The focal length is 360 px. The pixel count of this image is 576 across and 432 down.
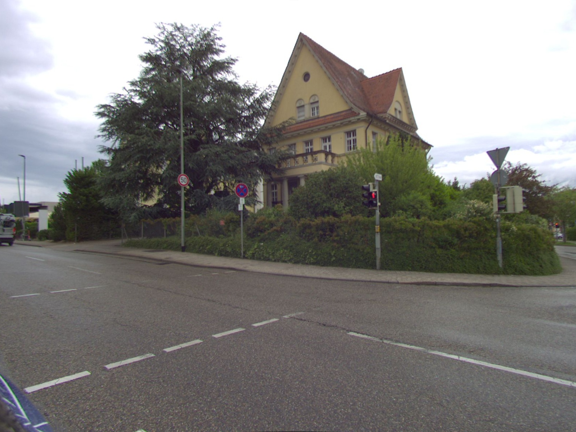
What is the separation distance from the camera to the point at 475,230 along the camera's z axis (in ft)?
39.8

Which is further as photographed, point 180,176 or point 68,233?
point 68,233

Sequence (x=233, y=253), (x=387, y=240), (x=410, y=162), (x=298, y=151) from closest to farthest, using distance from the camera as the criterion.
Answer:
(x=387, y=240) → (x=233, y=253) → (x=410, y=162) → (x=298, y=151)

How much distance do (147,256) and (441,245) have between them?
41.8 feet

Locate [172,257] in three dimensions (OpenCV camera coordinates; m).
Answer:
(-5.06, 1.78, 15.82)

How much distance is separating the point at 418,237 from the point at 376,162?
5.46 m

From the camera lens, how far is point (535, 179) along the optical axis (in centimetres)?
2299

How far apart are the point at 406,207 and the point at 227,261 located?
7.63m

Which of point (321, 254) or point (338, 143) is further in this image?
point (338, 143)

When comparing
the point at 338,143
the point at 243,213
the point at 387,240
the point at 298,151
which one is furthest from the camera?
the point at 298,151

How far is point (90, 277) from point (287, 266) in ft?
20.2

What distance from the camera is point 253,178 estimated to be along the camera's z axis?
2354 cm

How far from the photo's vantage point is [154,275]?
1113 cm

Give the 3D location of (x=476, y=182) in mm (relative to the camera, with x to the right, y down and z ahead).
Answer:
(13165, -2281, 24786)

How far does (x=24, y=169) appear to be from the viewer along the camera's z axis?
39.1 metres

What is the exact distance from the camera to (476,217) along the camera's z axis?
1269 centimetres

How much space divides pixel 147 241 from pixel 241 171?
729cm

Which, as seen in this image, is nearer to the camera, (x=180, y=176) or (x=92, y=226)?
(x=180, y=176)

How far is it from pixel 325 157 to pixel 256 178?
6.25 m

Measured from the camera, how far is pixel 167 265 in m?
14.3

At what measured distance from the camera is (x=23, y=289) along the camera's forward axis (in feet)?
27.2

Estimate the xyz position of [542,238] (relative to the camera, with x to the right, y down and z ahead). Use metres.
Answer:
(9.85, 0.83, 13.70)

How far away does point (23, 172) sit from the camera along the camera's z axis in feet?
128
